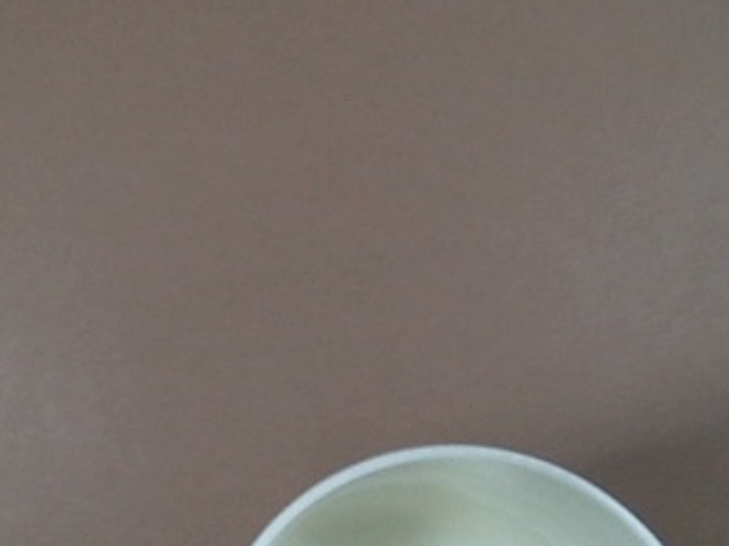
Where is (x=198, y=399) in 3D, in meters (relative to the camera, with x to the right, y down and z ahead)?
(-0.066, 0.050, 0.373)

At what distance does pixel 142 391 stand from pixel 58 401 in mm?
33

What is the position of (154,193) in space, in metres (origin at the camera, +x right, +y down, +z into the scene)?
(-0.085, -0.032, 0.384)

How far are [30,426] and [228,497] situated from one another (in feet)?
0.27

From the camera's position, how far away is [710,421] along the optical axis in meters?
0.39

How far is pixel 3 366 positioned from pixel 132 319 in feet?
0.18

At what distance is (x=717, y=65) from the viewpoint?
41.6cm

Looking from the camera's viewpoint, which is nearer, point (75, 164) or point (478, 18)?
point (75, 164)

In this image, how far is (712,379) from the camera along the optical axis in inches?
15.55

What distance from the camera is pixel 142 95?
390 mm

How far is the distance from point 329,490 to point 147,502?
0.734 feet

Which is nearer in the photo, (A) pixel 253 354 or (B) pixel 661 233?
(A) pixel 253 354

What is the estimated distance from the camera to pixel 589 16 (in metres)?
0.41

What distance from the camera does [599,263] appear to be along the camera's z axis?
1.305ft

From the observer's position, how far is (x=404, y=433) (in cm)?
37.9

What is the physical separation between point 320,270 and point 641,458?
0.485 feet

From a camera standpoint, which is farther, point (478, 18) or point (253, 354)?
point (478, 18)

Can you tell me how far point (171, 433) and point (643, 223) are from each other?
209 mm

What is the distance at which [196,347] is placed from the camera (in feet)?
1.23

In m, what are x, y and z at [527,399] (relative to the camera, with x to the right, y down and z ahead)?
(0.064, 0.051, 0.386)

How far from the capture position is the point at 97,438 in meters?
0.37
